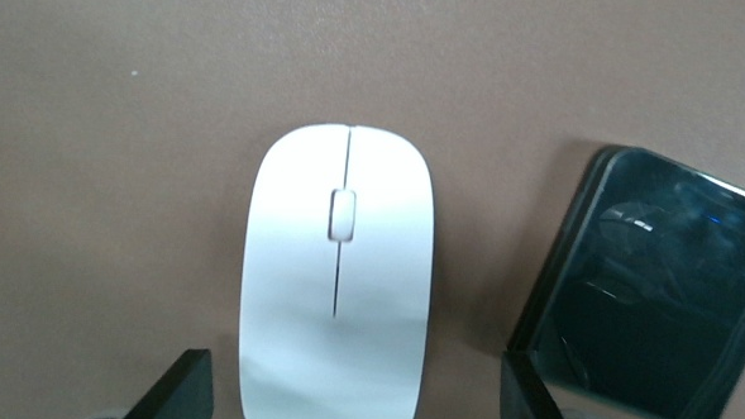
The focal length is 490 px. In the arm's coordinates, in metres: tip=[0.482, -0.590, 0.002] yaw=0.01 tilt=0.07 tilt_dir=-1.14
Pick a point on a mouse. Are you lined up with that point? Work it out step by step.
Mouse: pixel (337, 286)
Going straight down, the gripper lands at: (357, 361)
Offset right in the image ≈ -0.006 m
Offset up in the image ≈ 0.027 m
Image right, in the arm's axes = (cos(yaw), sin(yaw)) = (cos(0.01), sin(0.01)) = (1.000, 0.010)
Image up, in the arm's axes = (-sin(yaw), cos(yaw)) = (-0.010, 1.000)
Move = offset right × image right + offset up × image up = -0.006 × (1.000, 0.010) + 0.027 × (-0.010, 1.000) = (-0.006, 0.027) m
Goal = tip + move = (0.482, -0.590) + (-0.006, 0.027) = (0.476, -0.563) m
Length of the move = √((-0.006)² + 0.027²) = 0.028 m
Lined up (within 0.02 m)? 0.028 ≥ 0.02, so no
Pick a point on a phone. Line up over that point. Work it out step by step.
Phone: pixel (657, 304)
Going straight down, the gripper lands at: (357, 361)
Offset right in the image ≈ 0.102 m
Offset up in the image ≈ 0.018 m
Image right, in the arm's axes = (cos(yaw), sin(yaw)) = (cos(0.01), sin(0.01)) = (1.000, 0.010)
Image up, in the arm's axes = (-sin(yaw), cos(yaw)) = (-0.010, 1.000)
Move = offset right × image right + offset up × image up = 0.102 × (1.000, 0.010) + 0.018 × (-0.010, 1.000) = (0.102, 0.019) m
Goal = tip + move = (0.482, -0.590) + (0.102, 0.019) = (0.584, -0.571) m
Length of the move = √(0.102² + 0.019²) = 0.104 m
Lined up to begin with (within 0.02 m)? 0.104 ≥ 0.02, so no
